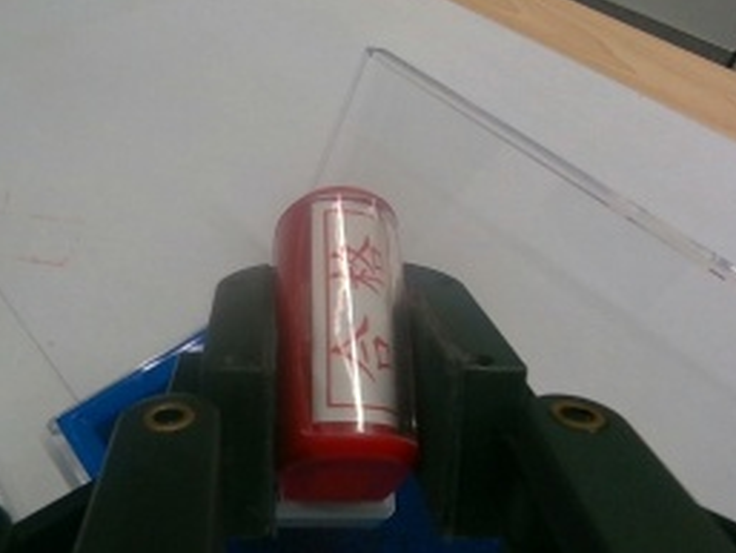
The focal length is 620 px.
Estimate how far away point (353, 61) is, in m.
0.326
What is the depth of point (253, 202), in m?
0.259
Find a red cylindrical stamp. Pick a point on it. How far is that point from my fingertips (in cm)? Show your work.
Where the fingertips would meet: at (328, 319), depth ≈ 11.2 cm
Red cylindrical stamp: at (345, 439), depth ≈ 8.2 cm
Forward = object depth - fingertip depth = 8.2 - 11.2 = -3.0 cm
Right of the fingertips ≈ 0.0 cm
Down from the fingertips ≈ 1.4 cm
Total distance = sqrt(forward^2 + right^2 + down^2) = sqrt((-3.0)^2 + 0.0^2 + 1.4^2) = 3.3 cm
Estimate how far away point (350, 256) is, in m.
0.097
